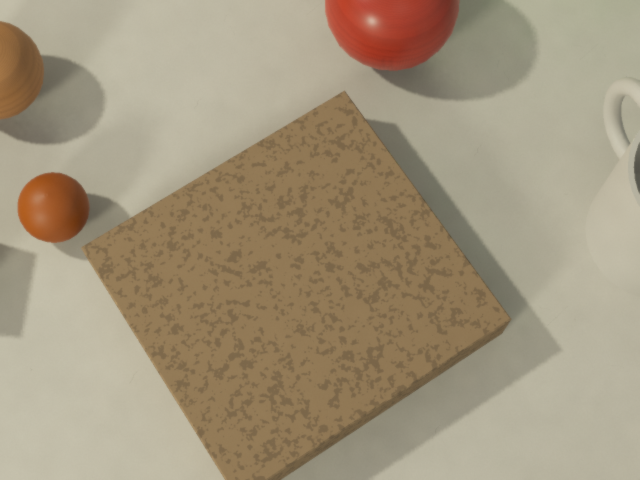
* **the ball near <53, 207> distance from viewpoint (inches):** 25
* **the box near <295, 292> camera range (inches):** 25
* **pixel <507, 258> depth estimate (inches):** 26
